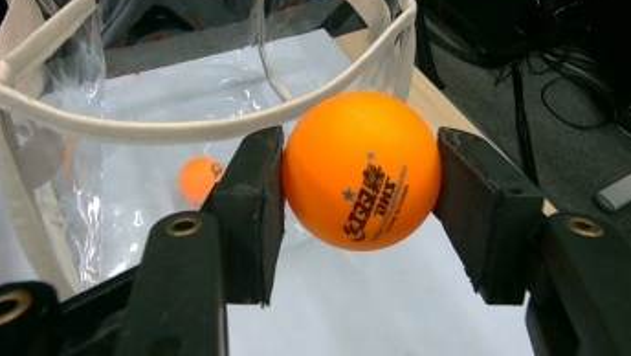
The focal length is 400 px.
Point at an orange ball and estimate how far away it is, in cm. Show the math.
Location: (202, 169)
Edge pixels: (185, 195), (212, 158)
Size in pixels = sqrt((212 - 185)^2 + (195 - 158)^2) = 46 px
Actual size ≈ 3.8 cm
Depth = focal length * actual size / size in pixels = 400 * 3.8 / 46 = 33.0 cm
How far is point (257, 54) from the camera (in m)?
0.490
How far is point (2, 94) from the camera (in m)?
0.139
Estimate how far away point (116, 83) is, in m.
0.429
